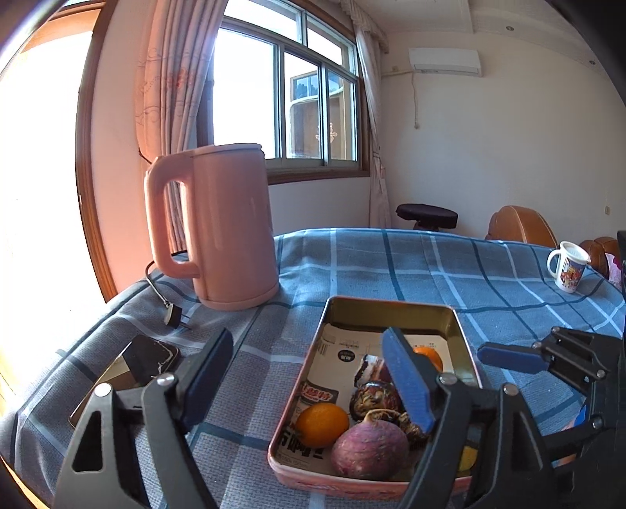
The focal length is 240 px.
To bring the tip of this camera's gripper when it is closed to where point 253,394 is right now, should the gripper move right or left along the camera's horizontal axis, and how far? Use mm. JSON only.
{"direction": "left", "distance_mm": 48}

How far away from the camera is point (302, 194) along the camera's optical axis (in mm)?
1544

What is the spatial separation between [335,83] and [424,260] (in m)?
2.094

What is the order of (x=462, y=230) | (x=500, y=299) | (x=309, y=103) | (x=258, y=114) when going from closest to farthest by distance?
(x=500, y=299), (x=258, y=114), (x=309, y=103), (x=462, y=230)

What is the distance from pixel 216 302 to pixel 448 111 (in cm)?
271.4

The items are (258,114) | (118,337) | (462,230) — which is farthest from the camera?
(462,230)

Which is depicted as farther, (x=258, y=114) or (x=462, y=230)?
(x=462, y=230)

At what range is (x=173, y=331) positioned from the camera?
0.908 feet

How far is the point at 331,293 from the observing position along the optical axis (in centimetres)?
35.3

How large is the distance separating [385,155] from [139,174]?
2.412 metres

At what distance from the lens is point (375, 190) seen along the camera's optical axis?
2.323 m

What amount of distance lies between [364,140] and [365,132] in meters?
0.092

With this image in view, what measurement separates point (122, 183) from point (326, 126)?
1.533 m

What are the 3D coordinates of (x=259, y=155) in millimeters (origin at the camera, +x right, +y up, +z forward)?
(-64, 155, 299)

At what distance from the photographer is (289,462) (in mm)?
130

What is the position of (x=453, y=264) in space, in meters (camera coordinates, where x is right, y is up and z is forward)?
(0.291, 0.008, 0.408)

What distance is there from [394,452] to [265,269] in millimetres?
292

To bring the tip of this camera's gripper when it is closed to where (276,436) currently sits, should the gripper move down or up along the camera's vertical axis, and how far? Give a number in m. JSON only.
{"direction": "down", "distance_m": 0.068}

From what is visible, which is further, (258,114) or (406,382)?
(258,114)

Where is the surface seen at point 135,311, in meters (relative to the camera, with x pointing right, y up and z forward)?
(-0.239, -0.061, 0.268)

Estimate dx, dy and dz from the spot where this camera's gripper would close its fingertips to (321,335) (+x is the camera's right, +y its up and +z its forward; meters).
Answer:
(0.017, -0.039, 0.123)

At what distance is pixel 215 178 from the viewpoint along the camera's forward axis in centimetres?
26.7

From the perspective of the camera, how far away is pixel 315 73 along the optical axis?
144.9 cm

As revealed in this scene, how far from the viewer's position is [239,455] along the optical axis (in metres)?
0.137

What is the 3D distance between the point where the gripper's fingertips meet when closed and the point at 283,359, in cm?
12.8

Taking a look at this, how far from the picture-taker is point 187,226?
0.947ft

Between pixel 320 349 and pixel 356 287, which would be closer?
pixel 320 349
